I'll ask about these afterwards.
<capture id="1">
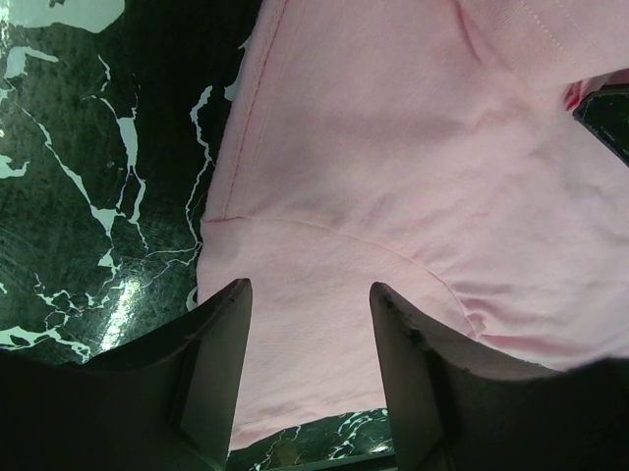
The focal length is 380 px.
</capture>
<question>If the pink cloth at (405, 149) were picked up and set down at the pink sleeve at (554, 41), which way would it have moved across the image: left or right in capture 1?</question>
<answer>right</answer>
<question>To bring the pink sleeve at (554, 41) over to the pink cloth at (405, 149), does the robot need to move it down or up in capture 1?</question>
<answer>down</answer>
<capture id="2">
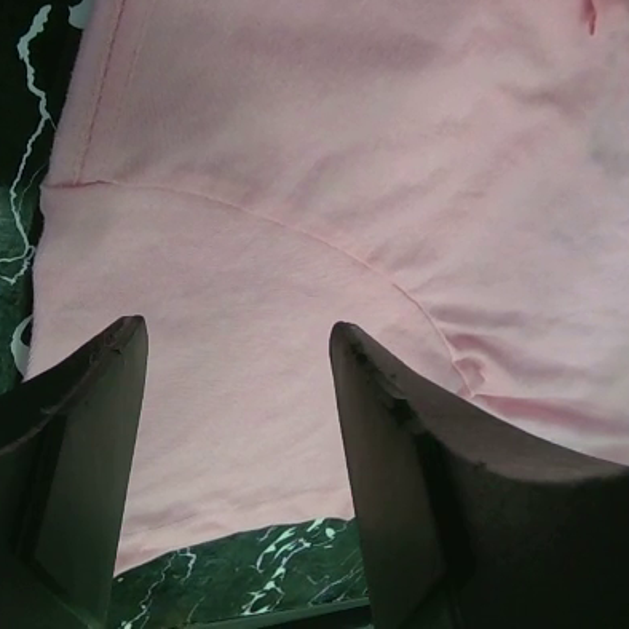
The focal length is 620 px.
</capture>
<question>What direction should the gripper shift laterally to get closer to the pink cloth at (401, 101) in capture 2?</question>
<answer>right</answer>
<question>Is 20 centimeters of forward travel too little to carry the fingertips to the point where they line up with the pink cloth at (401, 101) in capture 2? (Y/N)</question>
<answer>N</answer>
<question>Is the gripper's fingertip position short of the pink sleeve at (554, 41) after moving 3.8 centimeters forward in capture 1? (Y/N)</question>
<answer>Y</answer>
